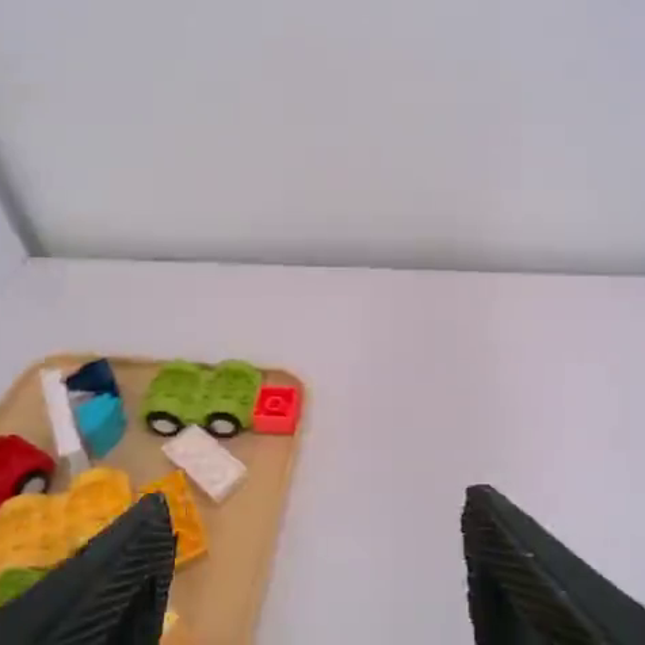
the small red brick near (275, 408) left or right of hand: left
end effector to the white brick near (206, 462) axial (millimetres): 234
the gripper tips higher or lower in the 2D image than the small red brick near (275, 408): lower
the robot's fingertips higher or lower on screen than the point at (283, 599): higher
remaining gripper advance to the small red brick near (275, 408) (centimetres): 28
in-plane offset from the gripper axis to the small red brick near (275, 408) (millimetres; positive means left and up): +33, -171
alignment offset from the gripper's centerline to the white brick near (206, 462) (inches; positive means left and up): +3, -7
